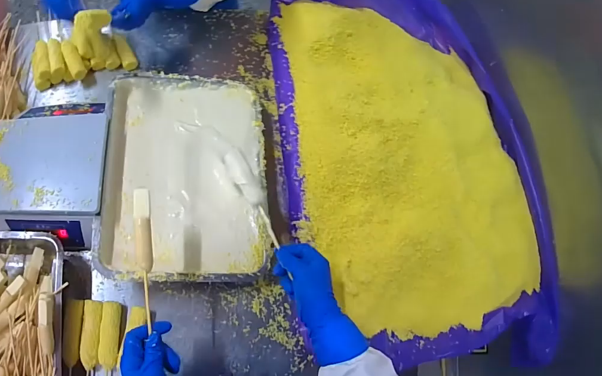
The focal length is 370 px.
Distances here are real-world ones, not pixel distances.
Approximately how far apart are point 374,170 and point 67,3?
0.690 meters

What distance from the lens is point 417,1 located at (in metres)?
0.988

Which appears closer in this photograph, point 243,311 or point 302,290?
point 302,290

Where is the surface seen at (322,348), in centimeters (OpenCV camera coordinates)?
(3.9, 22.0, 47.8)

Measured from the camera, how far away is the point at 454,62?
3.179 feet

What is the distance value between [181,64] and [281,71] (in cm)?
23.6

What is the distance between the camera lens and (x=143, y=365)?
0.389m

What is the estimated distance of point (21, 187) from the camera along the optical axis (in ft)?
1.570

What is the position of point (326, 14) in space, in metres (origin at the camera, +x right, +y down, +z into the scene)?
(0.080, -0.416, 0.825)

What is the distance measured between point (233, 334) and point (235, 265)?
5.35 inches

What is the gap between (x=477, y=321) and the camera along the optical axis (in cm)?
69.5

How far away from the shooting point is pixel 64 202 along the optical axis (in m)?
0.493

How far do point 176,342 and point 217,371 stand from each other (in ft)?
0.292

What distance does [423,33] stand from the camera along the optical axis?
101.8 cm

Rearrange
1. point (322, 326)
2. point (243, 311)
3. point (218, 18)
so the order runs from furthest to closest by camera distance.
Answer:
point (218, 18)
point (243, 311)
point (322, 326)

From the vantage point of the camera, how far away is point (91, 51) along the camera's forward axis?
27.00 inches

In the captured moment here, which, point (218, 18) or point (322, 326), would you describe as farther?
point (218, 18)

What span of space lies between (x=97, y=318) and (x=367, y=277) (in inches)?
18.83

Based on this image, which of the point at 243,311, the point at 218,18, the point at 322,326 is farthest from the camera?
the point at 218,18

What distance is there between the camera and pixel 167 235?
1.884 feet

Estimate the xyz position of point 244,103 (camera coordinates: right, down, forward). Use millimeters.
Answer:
(-108, -166, 700)

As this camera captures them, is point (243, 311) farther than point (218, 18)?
No

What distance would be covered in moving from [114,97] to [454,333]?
0.802m
